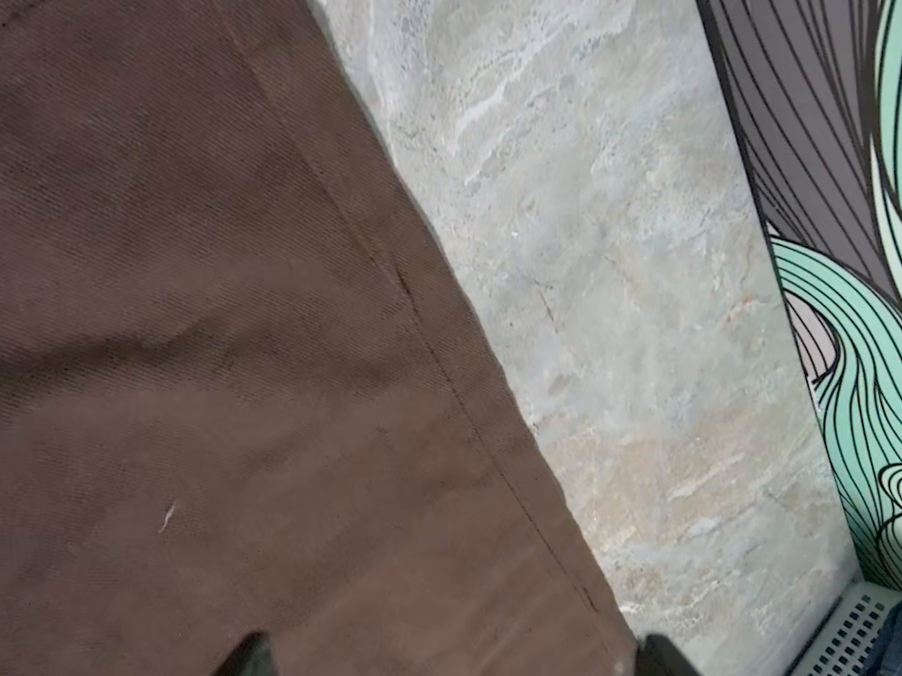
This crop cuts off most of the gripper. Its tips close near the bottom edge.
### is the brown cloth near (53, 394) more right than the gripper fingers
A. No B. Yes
A

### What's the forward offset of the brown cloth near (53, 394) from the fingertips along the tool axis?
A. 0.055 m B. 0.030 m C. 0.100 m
C

